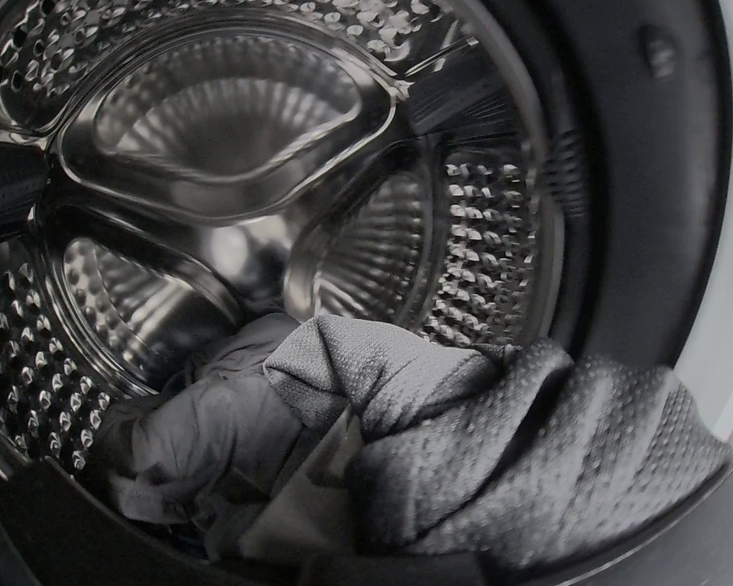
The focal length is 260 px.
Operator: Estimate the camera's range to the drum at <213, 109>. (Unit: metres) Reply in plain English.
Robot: From the lens, the drum at <213, 109> is about 0.190 metres away.
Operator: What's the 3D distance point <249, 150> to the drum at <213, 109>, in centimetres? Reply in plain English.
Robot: A string stretched from point <249, 150> to the drum at <213, 109> would measure 5.9 centimetres.
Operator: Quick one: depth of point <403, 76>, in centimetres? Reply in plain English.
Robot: Point <403, 76> appears at a camera distance of 24.7 centimetres.
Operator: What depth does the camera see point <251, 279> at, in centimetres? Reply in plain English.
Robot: The depth of point <251, 279> is 24.7 centimetres.
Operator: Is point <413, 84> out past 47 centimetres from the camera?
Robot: Nope.
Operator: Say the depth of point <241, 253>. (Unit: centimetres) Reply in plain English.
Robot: Looking through the camera, point <241, 253> is about 23.5 centimetres away.
